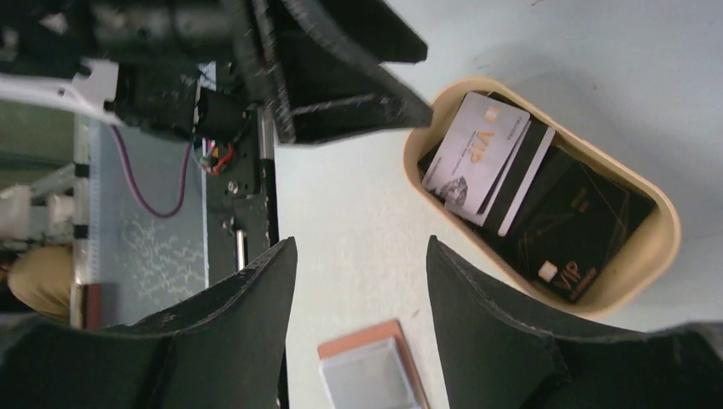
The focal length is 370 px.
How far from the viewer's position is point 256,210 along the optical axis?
1.504ft

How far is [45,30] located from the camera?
0.193 m

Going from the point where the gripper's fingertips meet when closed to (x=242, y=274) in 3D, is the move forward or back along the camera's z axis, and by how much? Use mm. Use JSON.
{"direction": "back", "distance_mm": 47}

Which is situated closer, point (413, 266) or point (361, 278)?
point (413, 266)

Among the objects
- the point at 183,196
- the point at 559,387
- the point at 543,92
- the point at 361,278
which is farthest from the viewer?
the point at 183,196

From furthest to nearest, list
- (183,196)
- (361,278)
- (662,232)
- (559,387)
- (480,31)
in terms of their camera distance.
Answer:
(183,196) → (361,278) → (480,31) → (662,232) → (559,387)

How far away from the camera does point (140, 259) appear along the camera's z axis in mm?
599

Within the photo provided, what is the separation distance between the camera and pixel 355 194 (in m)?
0.383

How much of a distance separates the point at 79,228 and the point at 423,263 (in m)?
0.721

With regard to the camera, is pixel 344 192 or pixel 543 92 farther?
pixel 344 192

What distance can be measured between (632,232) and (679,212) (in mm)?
37

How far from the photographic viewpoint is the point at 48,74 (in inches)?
8.16

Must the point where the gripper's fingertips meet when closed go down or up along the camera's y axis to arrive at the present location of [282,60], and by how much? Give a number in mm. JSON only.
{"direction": "up", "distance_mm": 86}

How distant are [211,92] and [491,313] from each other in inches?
17.26

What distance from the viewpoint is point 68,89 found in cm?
33.2

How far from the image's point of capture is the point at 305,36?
6.76 inches

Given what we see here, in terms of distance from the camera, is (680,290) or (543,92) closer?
(680,290)

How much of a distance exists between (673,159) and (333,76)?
23.3cm

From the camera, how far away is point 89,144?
74.0 cm

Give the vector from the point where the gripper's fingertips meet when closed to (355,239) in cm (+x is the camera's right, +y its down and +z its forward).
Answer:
(-0.7, 1.9, 22.9)

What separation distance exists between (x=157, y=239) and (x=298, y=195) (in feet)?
0.976

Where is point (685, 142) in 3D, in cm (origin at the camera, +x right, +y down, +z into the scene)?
(21.3, -4.1, 24.1)

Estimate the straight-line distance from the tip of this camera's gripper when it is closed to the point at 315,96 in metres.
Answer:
0.090

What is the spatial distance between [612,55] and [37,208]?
1081 mm

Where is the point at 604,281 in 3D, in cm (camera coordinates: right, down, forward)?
(16.0, 5.2, 24.4)

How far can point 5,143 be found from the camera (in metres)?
1.119

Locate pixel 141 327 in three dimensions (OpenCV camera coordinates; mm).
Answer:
(-39, 22, 64)
